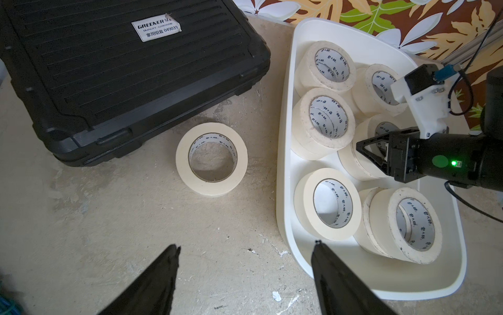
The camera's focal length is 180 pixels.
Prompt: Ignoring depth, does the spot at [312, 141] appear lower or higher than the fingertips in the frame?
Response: higher

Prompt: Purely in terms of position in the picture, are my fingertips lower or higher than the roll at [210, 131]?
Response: lower

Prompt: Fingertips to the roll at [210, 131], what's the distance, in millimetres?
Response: 234

